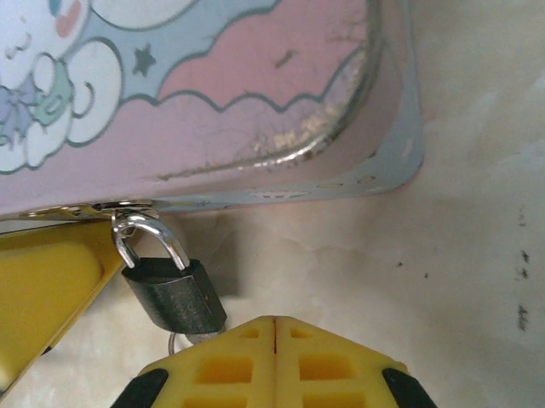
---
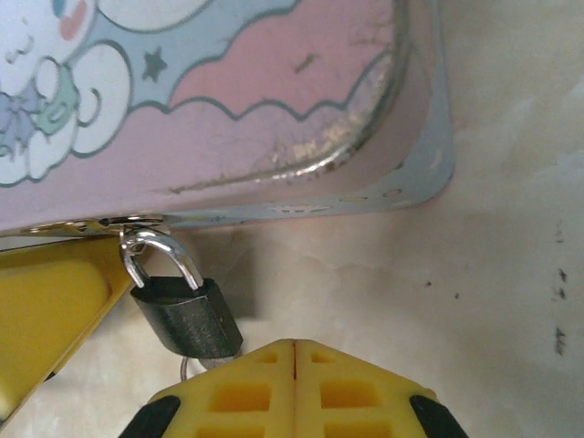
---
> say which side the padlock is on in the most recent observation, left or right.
left
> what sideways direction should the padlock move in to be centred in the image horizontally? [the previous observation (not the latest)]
right
